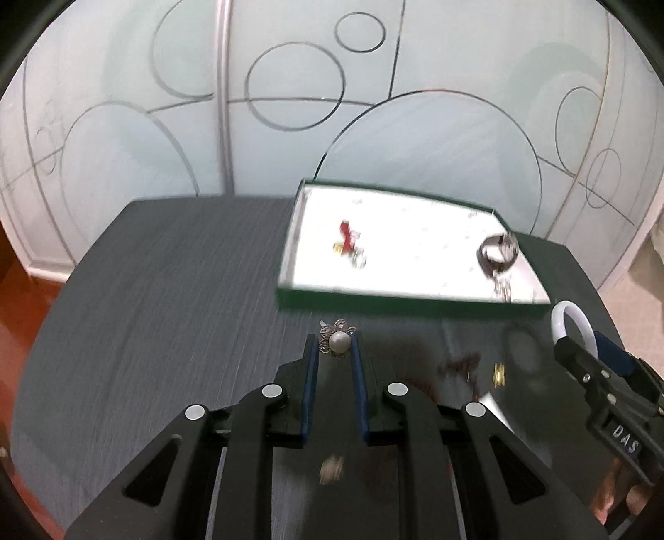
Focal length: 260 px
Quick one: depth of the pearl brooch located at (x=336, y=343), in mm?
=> Depth: 124 mm.
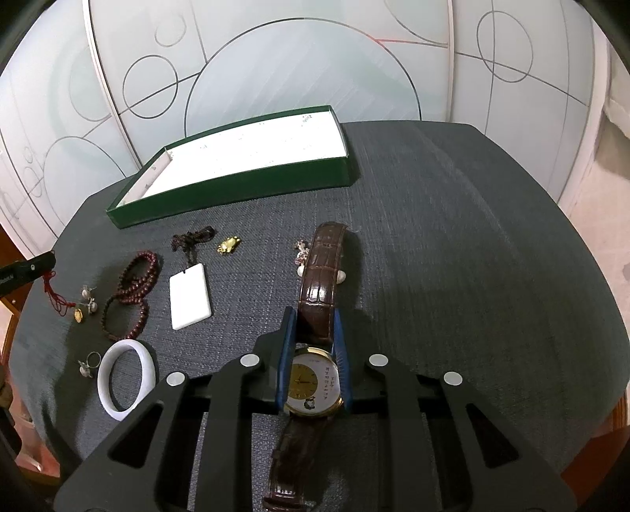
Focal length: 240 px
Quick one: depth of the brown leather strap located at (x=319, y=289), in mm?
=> Depth: 123 mm.
